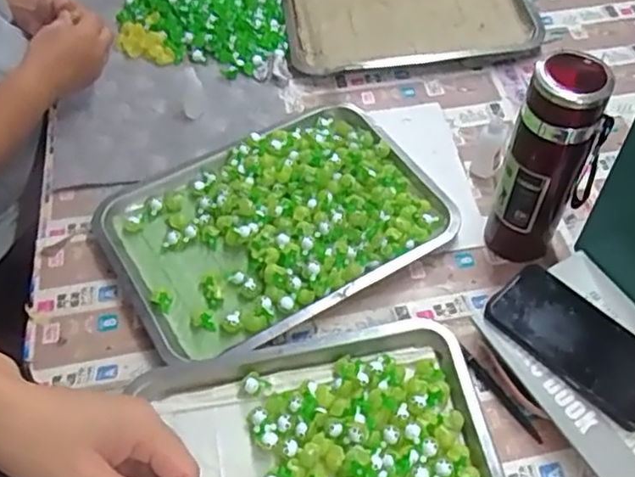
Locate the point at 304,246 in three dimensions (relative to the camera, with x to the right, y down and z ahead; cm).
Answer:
(-1.3, 0.9, 70.9)

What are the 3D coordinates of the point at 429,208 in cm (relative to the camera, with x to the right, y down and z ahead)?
(13.0, -3.5, 75.3)

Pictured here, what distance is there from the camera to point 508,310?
598 mm

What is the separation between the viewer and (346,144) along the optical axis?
2.700 feet

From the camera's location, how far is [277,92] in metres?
0.934

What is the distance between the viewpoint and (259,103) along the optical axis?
3.000 feet

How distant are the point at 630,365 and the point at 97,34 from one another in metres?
0.724

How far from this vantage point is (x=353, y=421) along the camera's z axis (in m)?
0.572

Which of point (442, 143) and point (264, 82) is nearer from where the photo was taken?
point (442, 143)

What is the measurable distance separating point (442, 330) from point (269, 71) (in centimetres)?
49.2

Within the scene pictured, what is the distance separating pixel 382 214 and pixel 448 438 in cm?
27.5

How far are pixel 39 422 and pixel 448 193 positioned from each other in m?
0.559

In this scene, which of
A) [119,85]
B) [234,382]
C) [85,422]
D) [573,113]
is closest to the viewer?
[85,422]

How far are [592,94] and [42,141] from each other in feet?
2.250

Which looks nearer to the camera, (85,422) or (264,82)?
(85,422)

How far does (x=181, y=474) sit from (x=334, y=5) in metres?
0.884

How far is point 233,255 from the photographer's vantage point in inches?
29.22

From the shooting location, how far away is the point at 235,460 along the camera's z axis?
0.575 m

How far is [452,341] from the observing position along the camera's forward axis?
0.622 m

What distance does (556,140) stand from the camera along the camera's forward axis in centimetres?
57.2

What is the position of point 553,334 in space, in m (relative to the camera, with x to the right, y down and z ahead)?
(0.212, 0.086, 0.573)

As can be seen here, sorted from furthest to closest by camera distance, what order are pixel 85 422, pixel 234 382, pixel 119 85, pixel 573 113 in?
pixel 119 85
pixel 234 382
pixel 573 113
pixel 85 422
